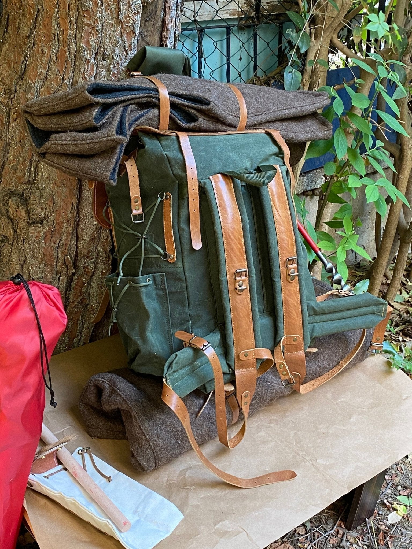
- the brown leather shoulder strap located at (236,288) to the folded wool blanket located at (135,103) straight line: 0.4 m.
